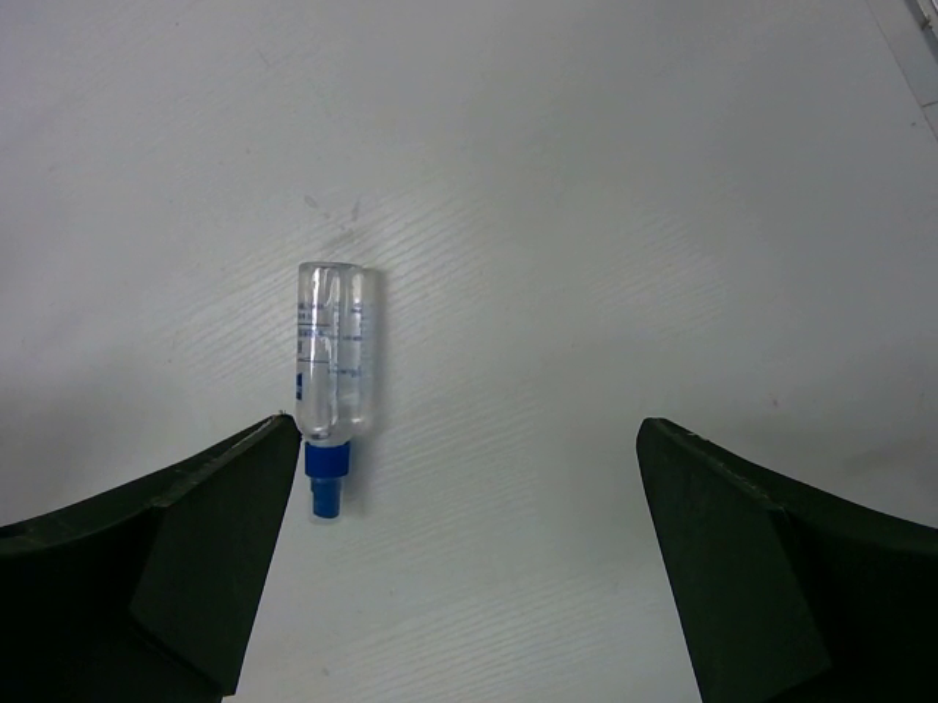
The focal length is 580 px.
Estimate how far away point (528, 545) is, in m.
0.285
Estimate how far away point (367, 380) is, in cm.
29.9
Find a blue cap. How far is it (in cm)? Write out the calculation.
Location: (327, 462)
Edges: (327, 447), (327, 517)
Size in pixels = 517 - 447 = 70 px
Real size ≈ 3.6 cm
Depth = focal length · real size / size in pixels = 580 · 3.6 / 70 = 29.8 cm
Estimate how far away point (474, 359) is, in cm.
28.8
